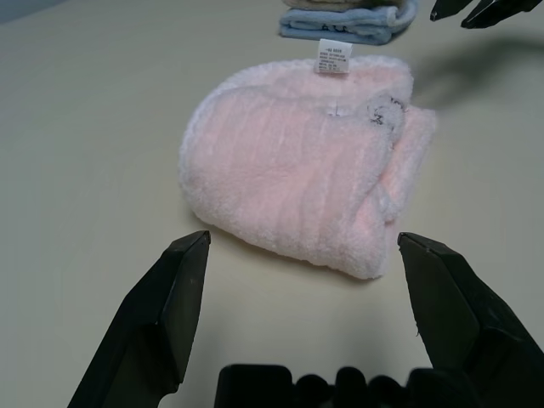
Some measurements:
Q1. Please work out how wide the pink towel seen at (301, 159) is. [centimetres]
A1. Approx. 15.0 cm

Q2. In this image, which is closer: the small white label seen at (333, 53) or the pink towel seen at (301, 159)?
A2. The pink towel

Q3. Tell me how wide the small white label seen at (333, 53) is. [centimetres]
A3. Approx. 2.3 cm

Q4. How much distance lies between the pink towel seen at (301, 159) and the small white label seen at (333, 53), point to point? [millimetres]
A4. Approx. 102 mm

